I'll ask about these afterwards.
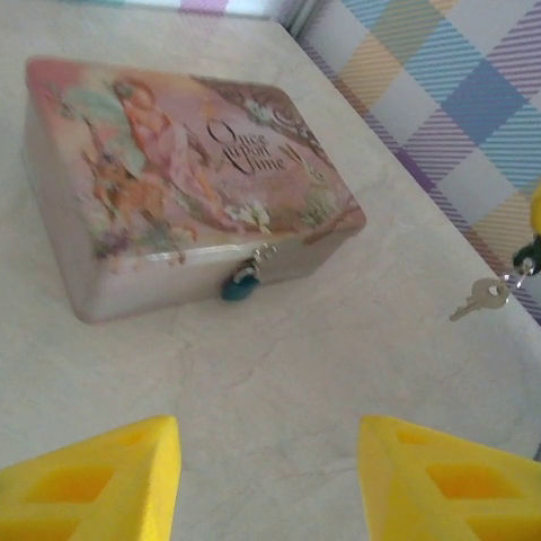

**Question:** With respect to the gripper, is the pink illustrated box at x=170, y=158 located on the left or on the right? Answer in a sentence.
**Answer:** To line up with the pink illustrated box at x=170, y=158, the gripper must shift left.

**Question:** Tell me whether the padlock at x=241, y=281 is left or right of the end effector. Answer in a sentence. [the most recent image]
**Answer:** With the gripper as reference, the padlock at x=241, y=281 sits to the left.

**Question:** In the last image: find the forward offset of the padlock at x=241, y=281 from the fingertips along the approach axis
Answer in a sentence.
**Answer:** Only counting the approach direction, the padlock at x=241, y=281 is forward of the fingertip plane by 24.1 cm.

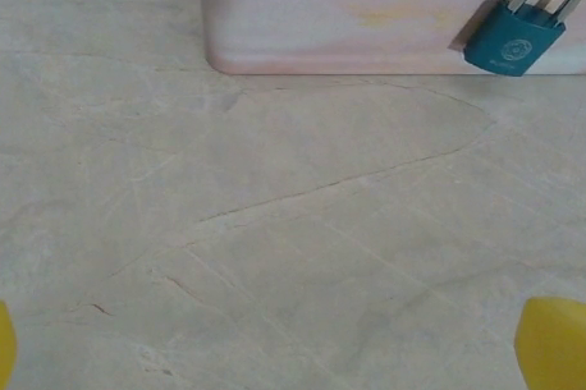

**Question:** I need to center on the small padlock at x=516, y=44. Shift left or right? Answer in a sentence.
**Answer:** In the photo, the small padlock at x=516, y=44 is found to the right of the gripper.

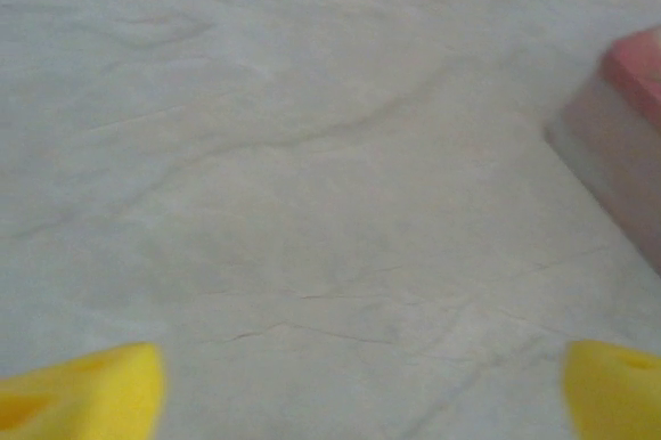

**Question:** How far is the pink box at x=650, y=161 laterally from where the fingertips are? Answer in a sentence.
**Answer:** Compared with the fingertips, the pink box at x=650, y=161 sits off to the side by 17.8 cm right.

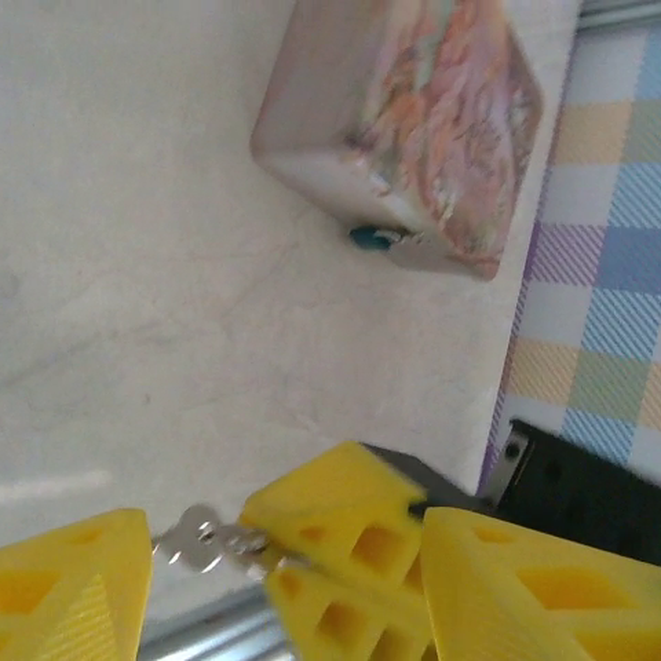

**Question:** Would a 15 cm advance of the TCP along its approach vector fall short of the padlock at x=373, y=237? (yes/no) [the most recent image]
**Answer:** yes

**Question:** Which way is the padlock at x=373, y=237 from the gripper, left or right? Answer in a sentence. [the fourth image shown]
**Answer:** Compared with the jaws, the padlock at x=373, y=237 is off to the right.

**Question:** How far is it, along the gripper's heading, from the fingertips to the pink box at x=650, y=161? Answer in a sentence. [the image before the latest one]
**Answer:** Ignoring sideways offset, the pink box at x=650, y=161 is ahead of the fingertips along the approach axis by 18.5 cm.

